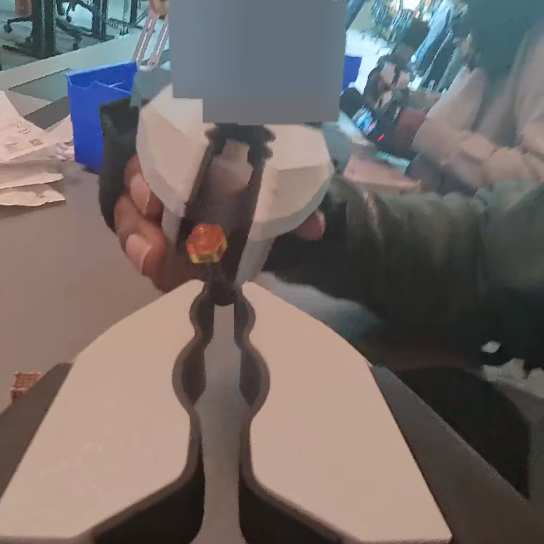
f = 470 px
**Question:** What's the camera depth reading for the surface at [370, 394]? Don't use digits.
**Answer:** eighty-eight millimetres

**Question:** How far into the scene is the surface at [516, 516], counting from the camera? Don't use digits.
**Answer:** sixty-seven millimetres

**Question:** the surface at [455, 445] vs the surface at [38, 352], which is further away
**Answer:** the surface at [38, 352]

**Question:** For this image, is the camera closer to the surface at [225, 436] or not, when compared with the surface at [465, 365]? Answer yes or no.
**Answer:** yes

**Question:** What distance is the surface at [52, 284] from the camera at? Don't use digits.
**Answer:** three hundred seventy-five millimetres

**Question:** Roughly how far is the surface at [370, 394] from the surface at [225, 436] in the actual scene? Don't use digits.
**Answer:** two hundred twenty-six millimetres

